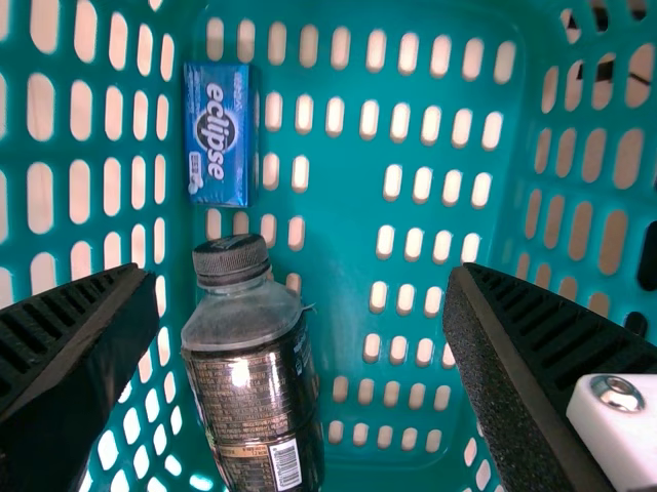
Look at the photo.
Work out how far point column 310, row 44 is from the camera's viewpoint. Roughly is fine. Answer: 22 cm
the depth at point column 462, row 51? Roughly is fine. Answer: 22 cm
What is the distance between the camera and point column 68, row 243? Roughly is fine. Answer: 16 cm
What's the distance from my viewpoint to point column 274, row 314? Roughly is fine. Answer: 21 cm
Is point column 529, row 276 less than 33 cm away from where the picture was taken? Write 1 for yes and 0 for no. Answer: 1
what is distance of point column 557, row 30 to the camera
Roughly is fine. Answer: 19 cm
